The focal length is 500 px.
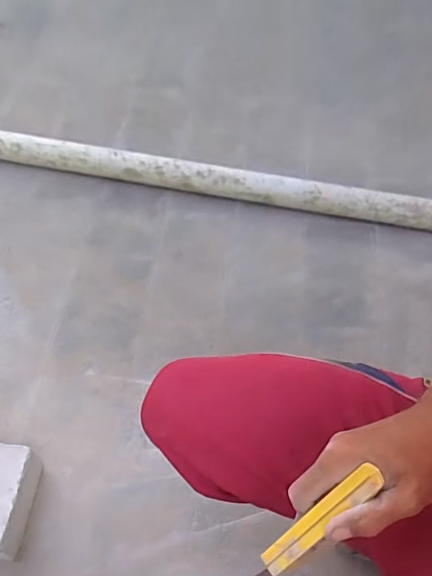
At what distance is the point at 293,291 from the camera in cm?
103.0

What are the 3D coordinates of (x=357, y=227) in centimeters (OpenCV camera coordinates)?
(30.3, -10.8, 113.3)

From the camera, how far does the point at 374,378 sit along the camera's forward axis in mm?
515

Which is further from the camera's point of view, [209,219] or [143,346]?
[209,219]

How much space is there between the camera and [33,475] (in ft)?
2.47

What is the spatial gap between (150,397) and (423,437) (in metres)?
0.30

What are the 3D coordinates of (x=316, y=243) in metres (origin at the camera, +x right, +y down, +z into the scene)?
(0.213, -0.074, 1.110)

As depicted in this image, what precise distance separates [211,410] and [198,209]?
728 millimetres

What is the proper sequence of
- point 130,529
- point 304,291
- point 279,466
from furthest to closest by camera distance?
point 304,291 > point 130,529 > point 279,466

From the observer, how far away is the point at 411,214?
3.634 feet

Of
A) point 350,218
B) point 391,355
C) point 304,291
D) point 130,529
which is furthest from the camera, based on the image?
point 350,218

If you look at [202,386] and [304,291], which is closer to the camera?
[202,386]

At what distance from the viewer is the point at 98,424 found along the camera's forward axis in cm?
83.0

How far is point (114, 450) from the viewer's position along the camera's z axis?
2.597 ft

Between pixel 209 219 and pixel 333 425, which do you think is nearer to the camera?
pixel 333 425

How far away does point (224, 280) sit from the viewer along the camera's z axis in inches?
41.53

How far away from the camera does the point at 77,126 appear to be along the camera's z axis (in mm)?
1519

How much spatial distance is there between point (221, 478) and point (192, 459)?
0.123ft

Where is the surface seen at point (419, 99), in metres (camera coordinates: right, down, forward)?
(0.522, -0.441, 1.445)

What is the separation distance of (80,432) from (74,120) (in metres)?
0.98

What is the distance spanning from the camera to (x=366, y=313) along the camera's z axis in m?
0.97

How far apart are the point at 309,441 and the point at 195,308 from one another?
0.54 meters

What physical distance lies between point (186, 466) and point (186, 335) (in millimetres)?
441
